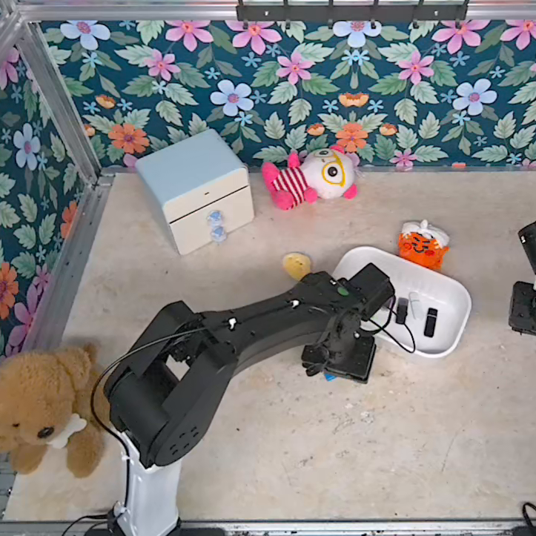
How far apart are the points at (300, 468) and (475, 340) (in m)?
0.369
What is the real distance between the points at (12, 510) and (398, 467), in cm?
57.8
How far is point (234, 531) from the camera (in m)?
0.783
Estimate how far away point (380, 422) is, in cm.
87.6
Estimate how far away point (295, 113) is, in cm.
115.6
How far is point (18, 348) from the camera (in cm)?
100.6
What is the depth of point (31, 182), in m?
1.050
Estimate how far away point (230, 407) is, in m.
0.897
